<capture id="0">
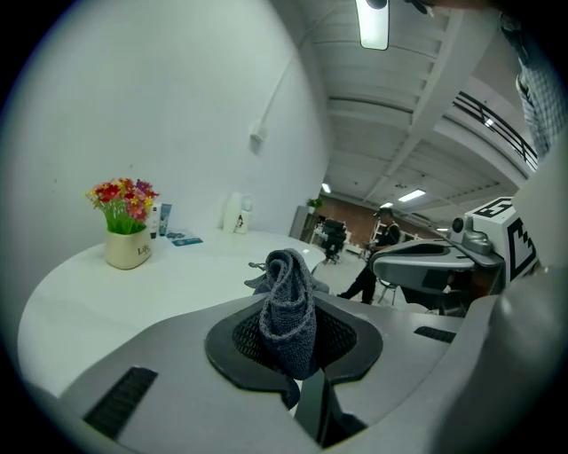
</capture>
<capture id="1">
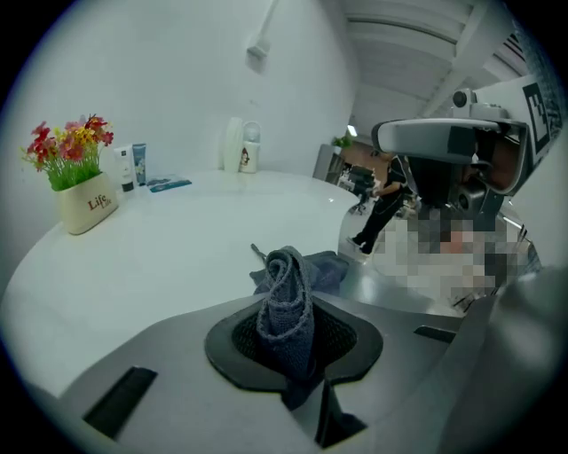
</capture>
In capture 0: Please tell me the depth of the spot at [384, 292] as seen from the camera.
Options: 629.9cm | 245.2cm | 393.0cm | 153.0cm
245.2cm

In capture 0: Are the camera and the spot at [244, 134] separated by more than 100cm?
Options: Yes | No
No

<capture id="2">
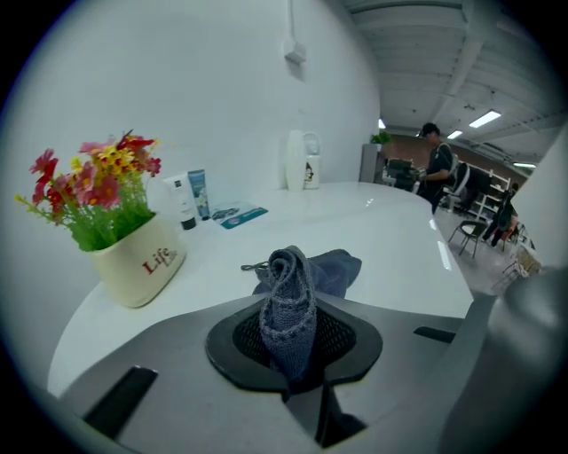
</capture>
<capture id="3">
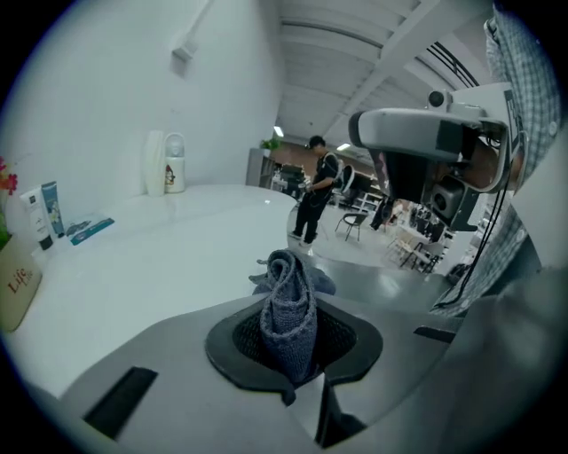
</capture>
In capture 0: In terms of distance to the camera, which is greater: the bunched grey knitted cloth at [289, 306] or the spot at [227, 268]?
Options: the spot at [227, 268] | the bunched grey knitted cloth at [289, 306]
the spot at [227, 268]

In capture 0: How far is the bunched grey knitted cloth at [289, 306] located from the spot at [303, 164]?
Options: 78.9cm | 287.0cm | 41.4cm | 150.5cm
150.5cm

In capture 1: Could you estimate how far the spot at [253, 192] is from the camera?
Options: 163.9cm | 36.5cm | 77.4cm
36.5cm

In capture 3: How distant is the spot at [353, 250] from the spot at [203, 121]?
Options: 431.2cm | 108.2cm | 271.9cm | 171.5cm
271.9cm

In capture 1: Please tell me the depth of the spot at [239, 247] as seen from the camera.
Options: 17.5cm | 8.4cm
17.5cm

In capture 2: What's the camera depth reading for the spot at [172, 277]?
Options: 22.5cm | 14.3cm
14.3cm

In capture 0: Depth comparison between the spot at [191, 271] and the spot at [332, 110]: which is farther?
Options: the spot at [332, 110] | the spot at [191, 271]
the spot at [332, 110]

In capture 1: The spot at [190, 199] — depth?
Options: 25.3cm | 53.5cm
25.3cm

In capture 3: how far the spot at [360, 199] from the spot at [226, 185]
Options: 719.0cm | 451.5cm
451.5cm

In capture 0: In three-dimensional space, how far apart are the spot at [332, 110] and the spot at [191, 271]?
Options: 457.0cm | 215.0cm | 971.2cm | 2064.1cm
215.0cm

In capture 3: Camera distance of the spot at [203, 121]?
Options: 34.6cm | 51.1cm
51.1cm

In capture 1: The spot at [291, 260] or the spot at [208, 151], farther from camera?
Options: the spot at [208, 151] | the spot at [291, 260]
the spot at [208, 151]

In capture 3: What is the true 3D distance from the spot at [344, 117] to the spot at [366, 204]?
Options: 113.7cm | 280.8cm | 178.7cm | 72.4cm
280.8cm

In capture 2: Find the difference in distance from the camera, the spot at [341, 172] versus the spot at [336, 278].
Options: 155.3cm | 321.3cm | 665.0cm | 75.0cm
75.0cm

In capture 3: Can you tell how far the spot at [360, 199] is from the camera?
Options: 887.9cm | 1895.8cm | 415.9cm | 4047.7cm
415.9cm

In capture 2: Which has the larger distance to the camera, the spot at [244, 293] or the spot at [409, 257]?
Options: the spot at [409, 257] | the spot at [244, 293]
the spot at [409, 257]

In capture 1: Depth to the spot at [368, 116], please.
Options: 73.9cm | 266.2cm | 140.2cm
266.2cm

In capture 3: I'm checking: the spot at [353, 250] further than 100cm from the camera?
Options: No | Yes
Yes

